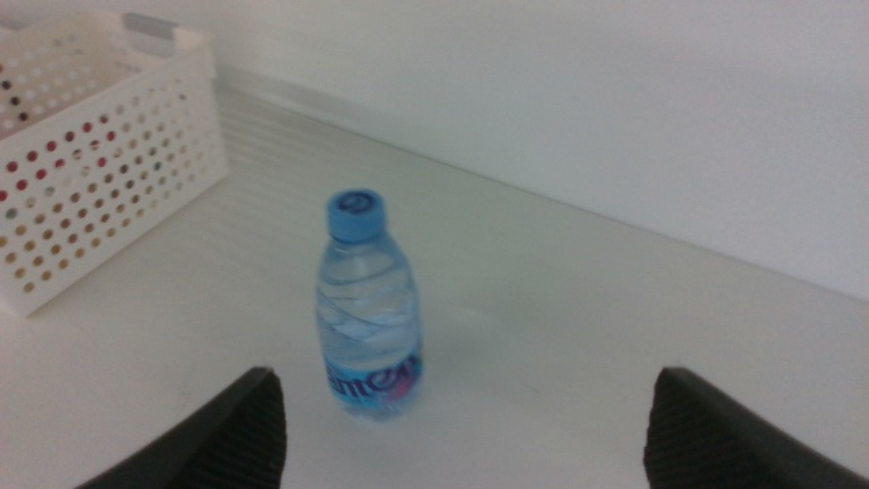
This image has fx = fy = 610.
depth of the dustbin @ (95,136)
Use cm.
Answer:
Around 48.6 centimetres.
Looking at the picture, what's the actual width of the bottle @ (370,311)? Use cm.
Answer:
Around 6.1 centimetres.
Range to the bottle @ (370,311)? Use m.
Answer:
Around 0.345 metres.
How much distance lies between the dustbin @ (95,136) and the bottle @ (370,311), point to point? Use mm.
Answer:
Around 297 millimetres.
